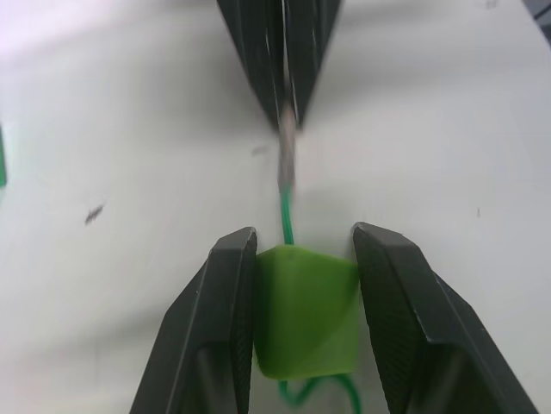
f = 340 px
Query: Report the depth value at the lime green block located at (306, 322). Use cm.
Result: Its depth is about 8.1 centimeters.
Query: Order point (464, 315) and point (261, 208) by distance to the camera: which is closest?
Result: Point (464, 315), by the look of it.
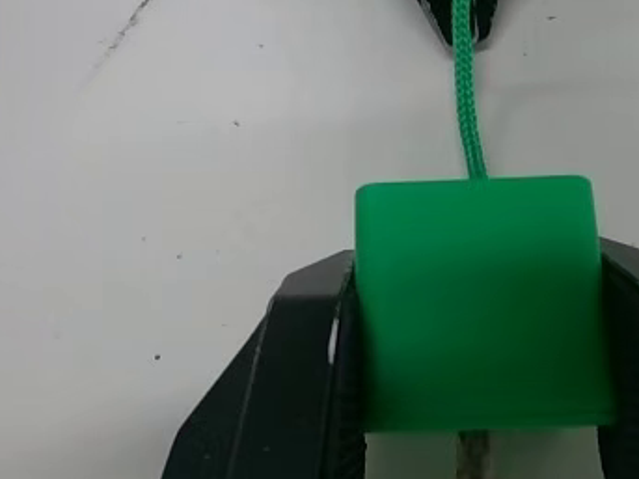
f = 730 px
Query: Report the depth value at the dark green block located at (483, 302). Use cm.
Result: Its depth is about 7.9 centimeters.
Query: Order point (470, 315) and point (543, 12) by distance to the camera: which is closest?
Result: Point (470, 315), by the look of it.
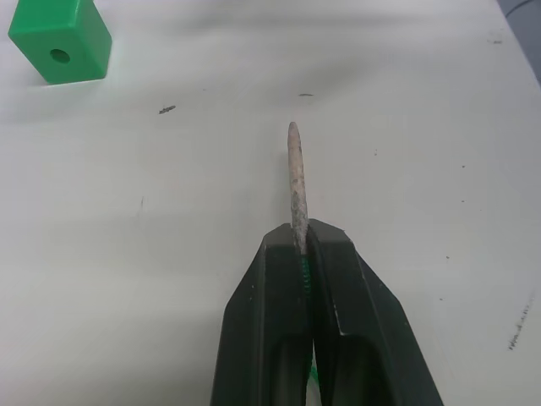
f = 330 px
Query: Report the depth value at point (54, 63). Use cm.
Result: Its depth is about 14.9 centimeters.
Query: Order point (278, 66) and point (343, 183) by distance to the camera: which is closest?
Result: Point (343, 183), by the look of it.
